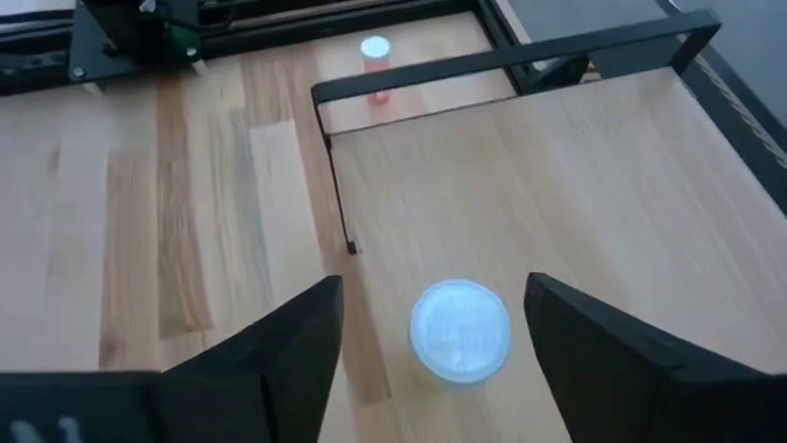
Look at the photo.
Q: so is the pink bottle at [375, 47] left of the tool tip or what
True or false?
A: true
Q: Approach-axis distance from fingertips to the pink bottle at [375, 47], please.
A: That'd be 287 millimeters.
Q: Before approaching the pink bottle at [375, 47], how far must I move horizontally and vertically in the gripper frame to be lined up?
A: Shift 31 millimeters to the left and 78 millimeters up.
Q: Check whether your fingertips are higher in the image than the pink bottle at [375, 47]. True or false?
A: False.
